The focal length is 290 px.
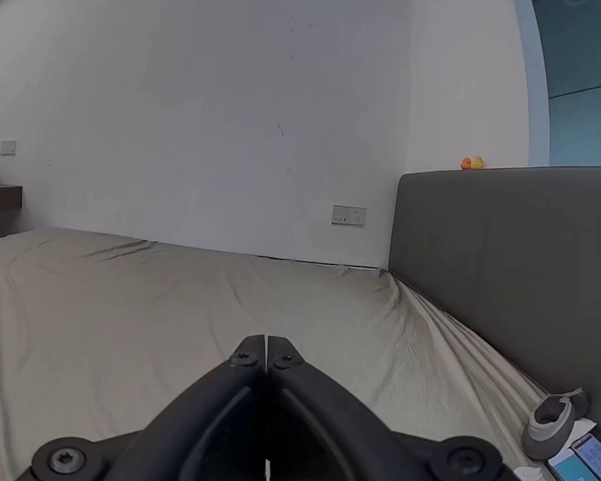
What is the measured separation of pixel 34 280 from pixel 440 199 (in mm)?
1462

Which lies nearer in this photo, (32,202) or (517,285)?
(517,285)

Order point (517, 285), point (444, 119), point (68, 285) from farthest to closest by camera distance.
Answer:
point (444, 119)
point (68, 285)
point (517, 285)

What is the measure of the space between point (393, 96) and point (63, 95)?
1883 millimetres

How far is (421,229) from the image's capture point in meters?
1.17

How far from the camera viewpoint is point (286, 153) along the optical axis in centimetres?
138.2

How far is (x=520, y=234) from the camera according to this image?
0.62 metres

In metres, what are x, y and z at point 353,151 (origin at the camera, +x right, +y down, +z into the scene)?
(0.273, -0.443, 1.414)

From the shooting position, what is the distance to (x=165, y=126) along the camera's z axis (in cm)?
128.1

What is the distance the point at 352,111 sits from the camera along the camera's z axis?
54.14 inches

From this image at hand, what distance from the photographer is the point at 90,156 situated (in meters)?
1.25

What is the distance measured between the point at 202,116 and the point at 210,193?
0.40 meters

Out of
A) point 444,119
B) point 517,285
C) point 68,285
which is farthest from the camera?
point 444,119

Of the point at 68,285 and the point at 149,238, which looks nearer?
the point at 68,285

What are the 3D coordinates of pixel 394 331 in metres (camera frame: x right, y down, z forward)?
(0.273, 0.262, 0.796)

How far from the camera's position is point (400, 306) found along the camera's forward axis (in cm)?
99.5

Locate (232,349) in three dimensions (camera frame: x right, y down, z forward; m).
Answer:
(-0.147, 0.246, 0.614)

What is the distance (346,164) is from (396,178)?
287 millimetres

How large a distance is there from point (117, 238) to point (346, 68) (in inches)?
58.86

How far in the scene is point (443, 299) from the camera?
0.96 m

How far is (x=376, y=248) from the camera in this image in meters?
1.52

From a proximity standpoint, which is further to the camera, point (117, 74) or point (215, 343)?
point (117, 74)

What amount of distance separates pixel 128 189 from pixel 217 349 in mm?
1127
